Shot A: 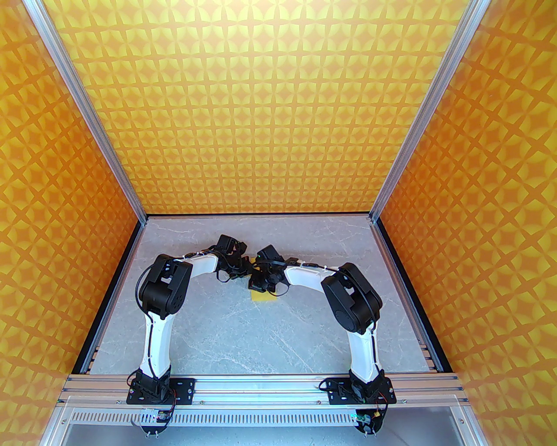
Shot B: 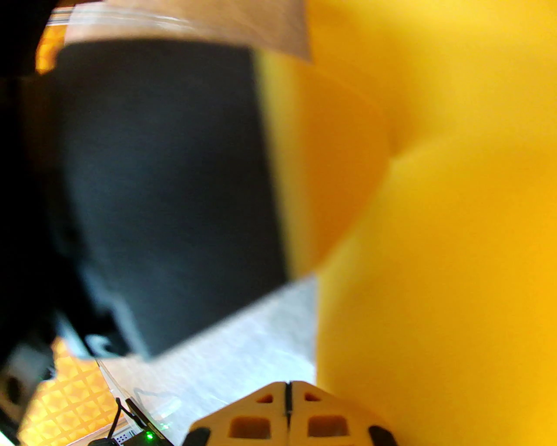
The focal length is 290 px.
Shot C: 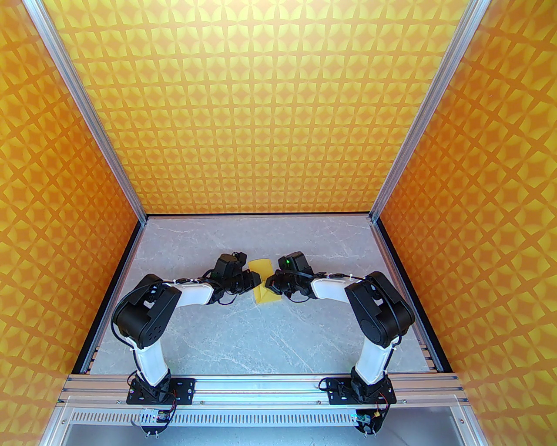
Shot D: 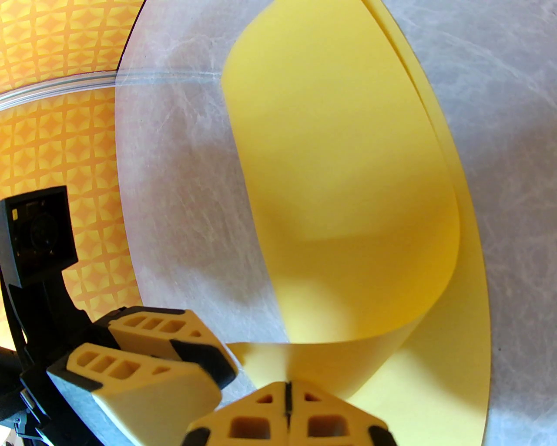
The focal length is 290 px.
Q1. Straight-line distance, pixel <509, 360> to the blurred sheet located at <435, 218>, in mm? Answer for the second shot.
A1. ~48 mm

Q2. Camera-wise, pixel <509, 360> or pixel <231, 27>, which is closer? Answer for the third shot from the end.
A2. pixel <509, 360>

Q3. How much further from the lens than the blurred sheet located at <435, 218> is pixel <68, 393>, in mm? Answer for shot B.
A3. ~397 mm

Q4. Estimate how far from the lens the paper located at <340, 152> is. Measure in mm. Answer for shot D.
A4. ~98 mm

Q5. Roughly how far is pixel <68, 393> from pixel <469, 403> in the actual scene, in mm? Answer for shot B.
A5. ~762 mm

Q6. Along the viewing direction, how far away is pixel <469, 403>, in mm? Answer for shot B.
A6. ~65 mm

